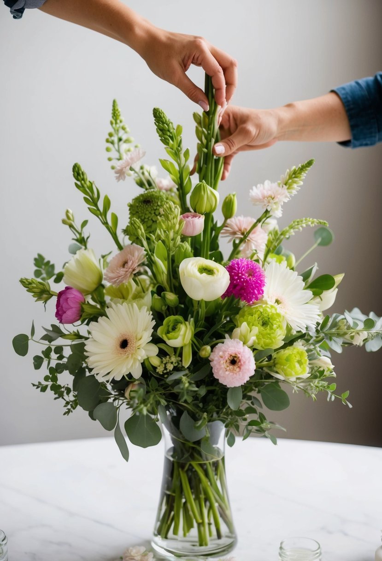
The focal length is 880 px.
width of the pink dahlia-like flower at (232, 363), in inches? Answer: Around 2.3 inches
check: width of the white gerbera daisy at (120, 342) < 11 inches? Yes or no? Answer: Yes
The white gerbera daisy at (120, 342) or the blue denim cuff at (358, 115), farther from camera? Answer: The blue denim cuff
